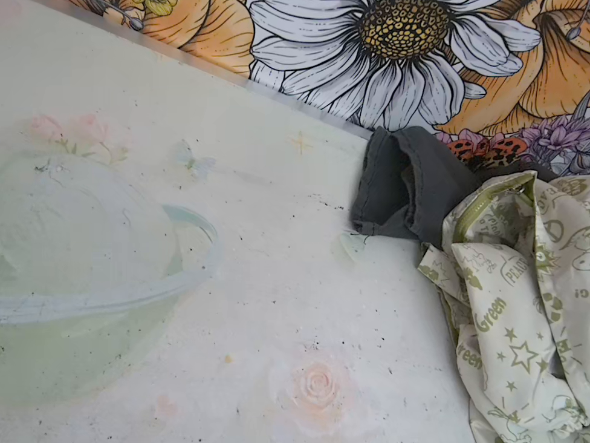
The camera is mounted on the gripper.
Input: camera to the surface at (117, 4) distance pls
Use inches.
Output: 18.4 in
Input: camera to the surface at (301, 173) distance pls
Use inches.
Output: 18.8 in
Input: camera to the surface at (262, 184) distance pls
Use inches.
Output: 17.4 in
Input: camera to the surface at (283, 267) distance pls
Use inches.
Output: 15.9 in
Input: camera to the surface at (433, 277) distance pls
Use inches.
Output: 18.7 in
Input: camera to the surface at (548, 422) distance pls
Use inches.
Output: 14.8 in
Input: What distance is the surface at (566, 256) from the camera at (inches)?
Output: 16.0 in
